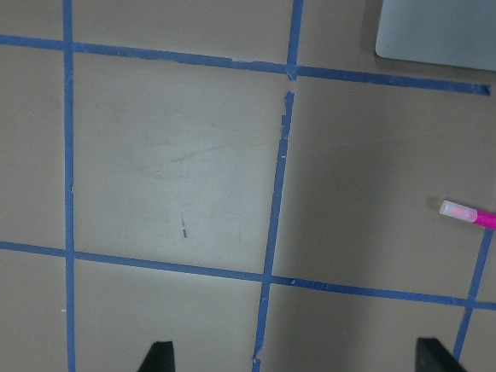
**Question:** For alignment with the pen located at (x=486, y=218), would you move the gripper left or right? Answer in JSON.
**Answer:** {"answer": "right"}

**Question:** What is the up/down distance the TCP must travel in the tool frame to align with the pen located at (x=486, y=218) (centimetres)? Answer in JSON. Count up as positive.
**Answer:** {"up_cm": 1.5}

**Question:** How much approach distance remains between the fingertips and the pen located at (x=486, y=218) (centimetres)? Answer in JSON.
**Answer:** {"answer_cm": 26.8}

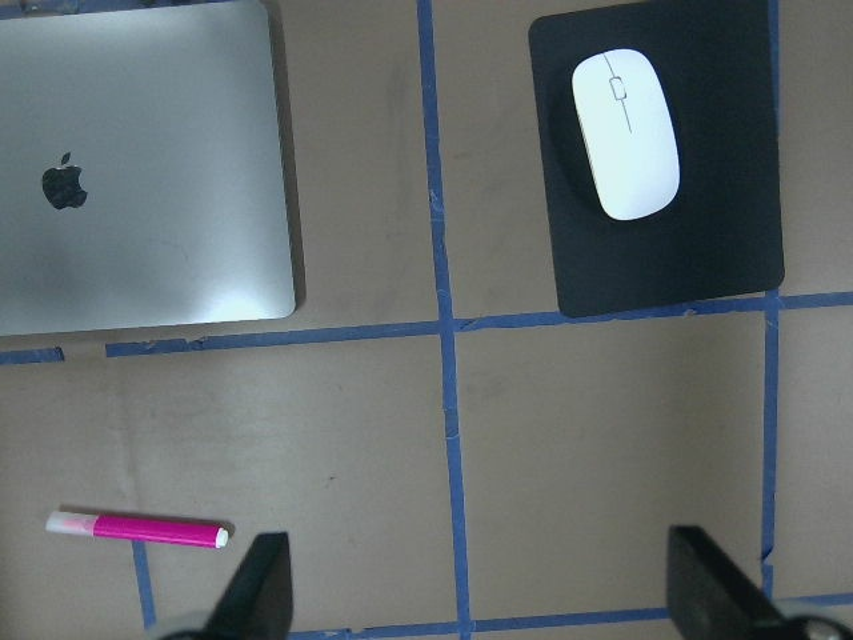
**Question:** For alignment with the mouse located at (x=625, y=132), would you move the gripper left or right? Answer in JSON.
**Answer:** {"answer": "right"}

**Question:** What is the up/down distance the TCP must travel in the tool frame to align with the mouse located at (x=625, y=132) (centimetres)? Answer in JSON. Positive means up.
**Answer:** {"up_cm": 15.8}

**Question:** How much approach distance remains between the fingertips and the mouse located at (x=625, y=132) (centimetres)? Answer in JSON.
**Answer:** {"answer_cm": 26.1}

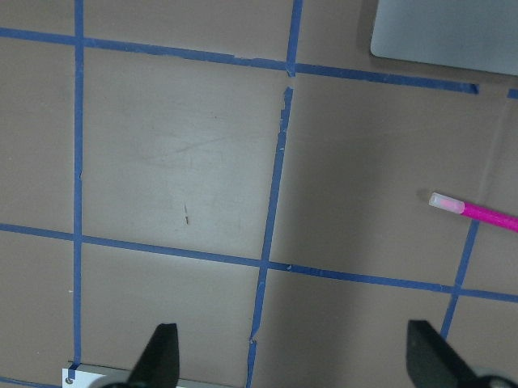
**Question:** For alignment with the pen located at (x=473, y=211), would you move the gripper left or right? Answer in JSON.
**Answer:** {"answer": "right"}

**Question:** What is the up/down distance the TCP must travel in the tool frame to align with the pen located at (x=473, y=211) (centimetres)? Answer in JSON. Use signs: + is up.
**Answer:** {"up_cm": 1.1}

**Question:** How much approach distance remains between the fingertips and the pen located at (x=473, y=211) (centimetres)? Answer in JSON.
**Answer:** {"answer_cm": 26.8}

